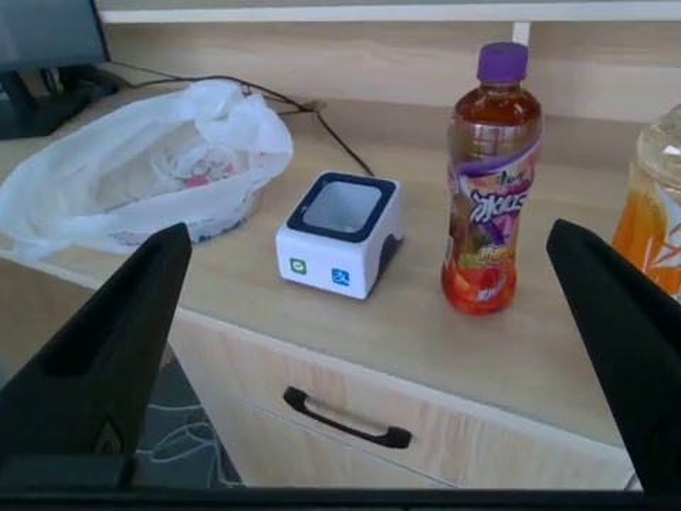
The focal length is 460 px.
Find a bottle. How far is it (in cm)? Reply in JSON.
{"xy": [497, 119], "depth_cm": 28.7}
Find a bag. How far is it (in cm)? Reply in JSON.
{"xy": [172, 162], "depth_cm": 68.0}
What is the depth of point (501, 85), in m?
0.276
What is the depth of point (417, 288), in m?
0.440
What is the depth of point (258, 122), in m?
0.567
